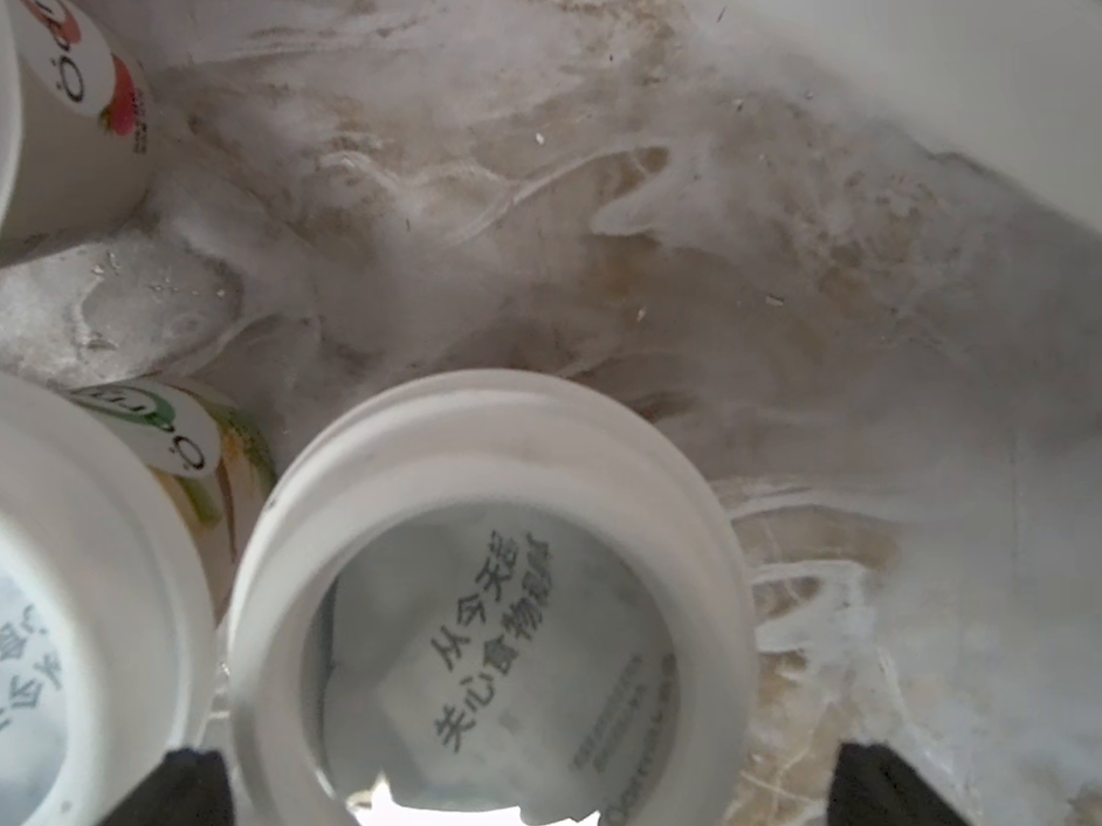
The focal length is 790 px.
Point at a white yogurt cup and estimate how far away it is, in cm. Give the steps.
Pixel: (484, 720)
Edge pixels: (232, 684), (753, 650)
Span in pixels = √((753 − 232)² + (684 − 650)²) = 522 px
Physical span ≈ 6.3 cm
Depth = focal length × physical span / span in pixels = 790 × 6.3 / 522 = 9.5 cm
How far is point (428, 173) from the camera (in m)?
0.165
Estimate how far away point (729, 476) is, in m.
0.172
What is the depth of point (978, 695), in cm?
17.8
